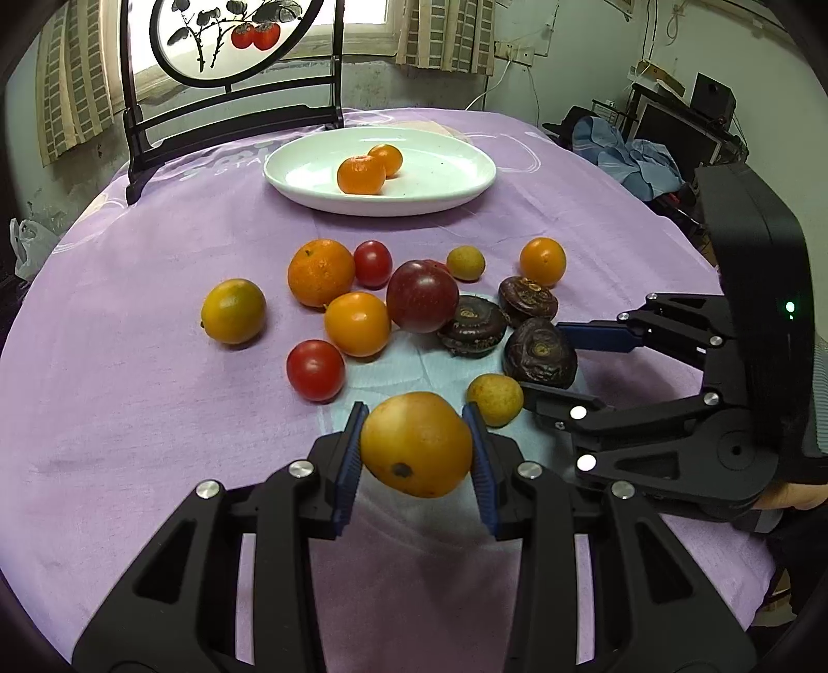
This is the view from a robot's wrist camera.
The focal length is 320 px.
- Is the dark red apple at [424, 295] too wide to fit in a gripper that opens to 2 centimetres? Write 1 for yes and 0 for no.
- 1
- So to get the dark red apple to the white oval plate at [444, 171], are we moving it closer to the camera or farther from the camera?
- farther
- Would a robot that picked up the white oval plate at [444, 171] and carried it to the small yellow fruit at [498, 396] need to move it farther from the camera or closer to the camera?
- closer
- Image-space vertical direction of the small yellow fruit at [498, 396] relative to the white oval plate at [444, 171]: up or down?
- down
